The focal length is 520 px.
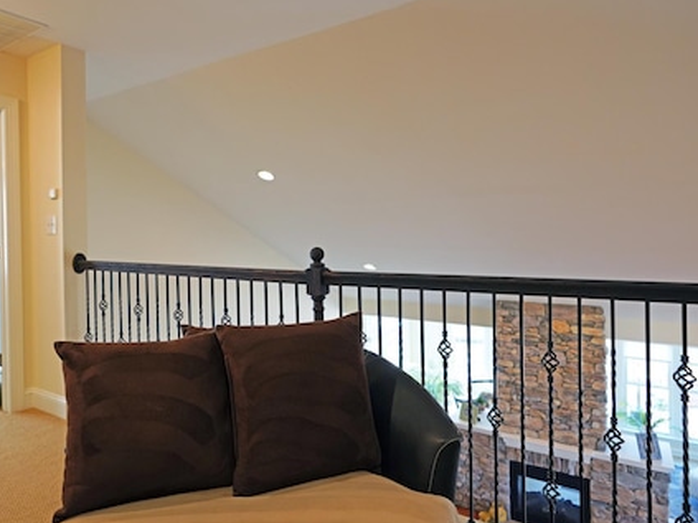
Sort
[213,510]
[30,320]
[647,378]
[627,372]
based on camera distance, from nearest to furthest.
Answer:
[213,510]
[647,378]
[30,320]
[627,372]

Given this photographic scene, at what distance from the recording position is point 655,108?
10.6 feet

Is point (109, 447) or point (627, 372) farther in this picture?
point (627, 372)

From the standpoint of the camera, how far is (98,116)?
4849mm

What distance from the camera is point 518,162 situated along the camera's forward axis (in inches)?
162

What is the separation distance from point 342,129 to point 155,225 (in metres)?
2.52

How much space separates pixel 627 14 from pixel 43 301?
3768 mm

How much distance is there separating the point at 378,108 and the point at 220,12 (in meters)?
1.46

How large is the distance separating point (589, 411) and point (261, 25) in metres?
6.19

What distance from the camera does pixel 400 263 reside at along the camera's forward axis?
21.5ft

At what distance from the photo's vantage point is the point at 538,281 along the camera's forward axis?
5.75ft

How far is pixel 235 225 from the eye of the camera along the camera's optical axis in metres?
6.58

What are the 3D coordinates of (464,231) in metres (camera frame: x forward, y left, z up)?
(5.37, -1.16, 0.32)

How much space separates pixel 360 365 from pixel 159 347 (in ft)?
2.04

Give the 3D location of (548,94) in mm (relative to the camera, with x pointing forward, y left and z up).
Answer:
(3361, -1268, 1075)

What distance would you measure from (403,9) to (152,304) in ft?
12.7

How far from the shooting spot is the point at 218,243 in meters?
6.34

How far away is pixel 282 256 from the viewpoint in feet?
24.1

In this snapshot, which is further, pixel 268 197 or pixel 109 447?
pixel 268 197

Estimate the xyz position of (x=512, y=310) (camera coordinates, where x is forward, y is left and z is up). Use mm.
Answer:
(7116, -2143, -634)

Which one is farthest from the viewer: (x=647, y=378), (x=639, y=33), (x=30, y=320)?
(x=30, y=320)

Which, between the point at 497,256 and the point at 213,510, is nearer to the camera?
the point at 213,510

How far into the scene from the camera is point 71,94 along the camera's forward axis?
10.4ft
